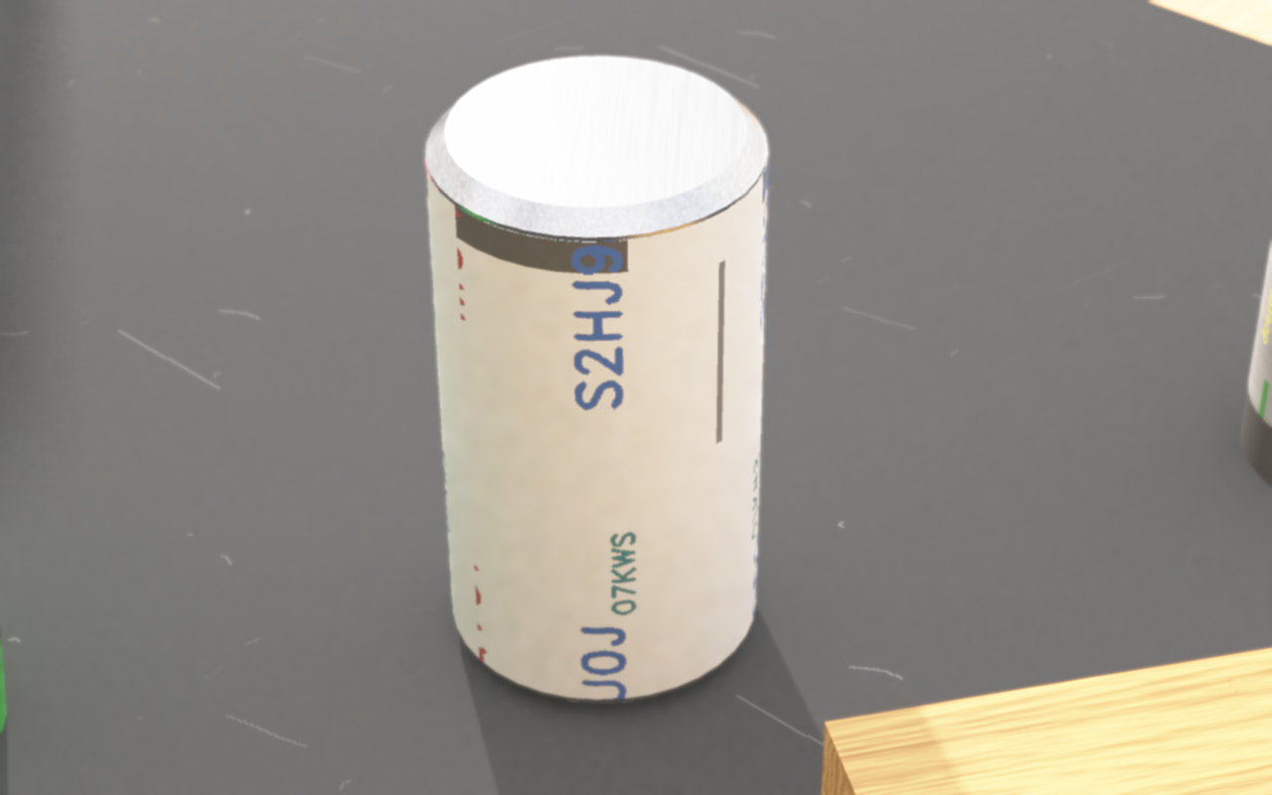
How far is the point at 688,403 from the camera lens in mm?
497

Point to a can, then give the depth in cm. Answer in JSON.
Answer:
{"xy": [600, 373], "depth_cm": 48.6}

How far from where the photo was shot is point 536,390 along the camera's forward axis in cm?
49.1

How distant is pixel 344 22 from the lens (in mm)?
795

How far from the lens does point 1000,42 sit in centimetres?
78.2

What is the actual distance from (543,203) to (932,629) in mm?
148

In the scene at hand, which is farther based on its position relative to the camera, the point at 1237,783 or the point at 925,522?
the point at 925,522

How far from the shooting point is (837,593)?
570mm

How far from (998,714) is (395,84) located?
361mm

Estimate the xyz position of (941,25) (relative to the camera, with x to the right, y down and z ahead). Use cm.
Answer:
(9.4, -11.5, 79.1)

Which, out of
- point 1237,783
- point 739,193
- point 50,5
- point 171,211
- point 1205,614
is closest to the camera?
point 1237,783

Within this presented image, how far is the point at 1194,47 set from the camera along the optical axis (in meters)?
0.778

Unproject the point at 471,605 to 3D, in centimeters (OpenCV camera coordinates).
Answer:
(-3.4, 4.4, 53.9)

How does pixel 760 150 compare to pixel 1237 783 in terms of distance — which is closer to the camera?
pixel 1237 783

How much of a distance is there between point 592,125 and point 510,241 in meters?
0.034

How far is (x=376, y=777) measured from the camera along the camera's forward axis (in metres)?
0.523

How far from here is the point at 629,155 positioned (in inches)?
19.09

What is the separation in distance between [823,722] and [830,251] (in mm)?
184
